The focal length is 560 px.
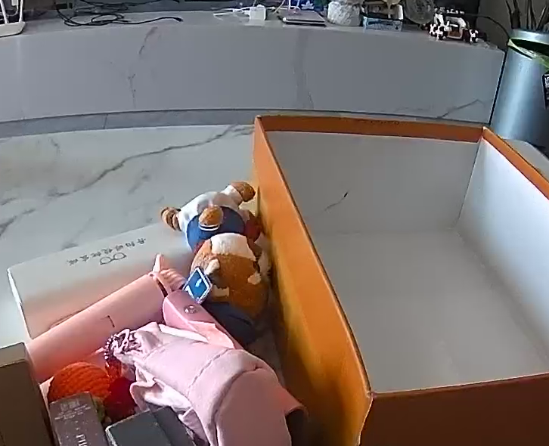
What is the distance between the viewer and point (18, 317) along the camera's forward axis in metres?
0.401

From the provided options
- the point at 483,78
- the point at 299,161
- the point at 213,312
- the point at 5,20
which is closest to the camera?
the point at 213,312

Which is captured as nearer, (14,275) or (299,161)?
(14,275)

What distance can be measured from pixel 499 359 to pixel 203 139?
0.443 meters

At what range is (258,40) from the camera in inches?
71.57

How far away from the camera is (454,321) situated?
433 millimetres

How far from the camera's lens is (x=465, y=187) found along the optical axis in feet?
1.671

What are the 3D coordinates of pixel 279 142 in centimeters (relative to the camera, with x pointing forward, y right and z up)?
(44.7, 0.4, 6.4)

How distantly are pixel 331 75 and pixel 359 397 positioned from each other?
71.12 inches

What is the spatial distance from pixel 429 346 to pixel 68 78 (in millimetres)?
1679

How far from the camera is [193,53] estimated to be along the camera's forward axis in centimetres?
180.5

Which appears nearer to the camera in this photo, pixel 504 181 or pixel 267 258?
pixel 267 258

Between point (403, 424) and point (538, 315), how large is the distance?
27.0cm

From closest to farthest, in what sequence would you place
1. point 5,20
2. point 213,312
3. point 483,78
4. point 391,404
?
point 391,404, point 213,312, point 5,20, point 483,78

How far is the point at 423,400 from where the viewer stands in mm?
217

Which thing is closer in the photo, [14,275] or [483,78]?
[14,275]

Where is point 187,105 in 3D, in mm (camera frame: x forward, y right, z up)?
(1891, -289, 407)

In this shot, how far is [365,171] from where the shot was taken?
0.476 meters

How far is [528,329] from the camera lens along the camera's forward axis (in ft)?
1.413

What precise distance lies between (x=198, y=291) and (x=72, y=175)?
319 millimetres

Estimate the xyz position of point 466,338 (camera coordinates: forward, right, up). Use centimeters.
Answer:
(41.6, 15.0, -8.6)

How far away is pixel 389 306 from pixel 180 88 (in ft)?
5.131

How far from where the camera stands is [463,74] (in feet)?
6.526
